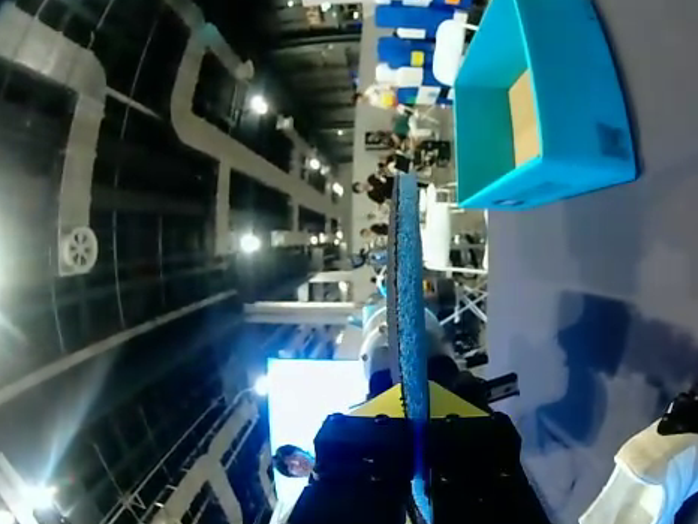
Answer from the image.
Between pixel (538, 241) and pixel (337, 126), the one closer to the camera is pixel (538, 241).
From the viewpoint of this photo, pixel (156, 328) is 4.44 metres away.
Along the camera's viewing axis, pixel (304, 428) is 1.79 metres out.
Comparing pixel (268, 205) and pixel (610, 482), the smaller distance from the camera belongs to pixel (610, 482).
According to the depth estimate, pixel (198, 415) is 4.99 metres from the camera.
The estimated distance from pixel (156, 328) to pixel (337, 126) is 5.99 metres.
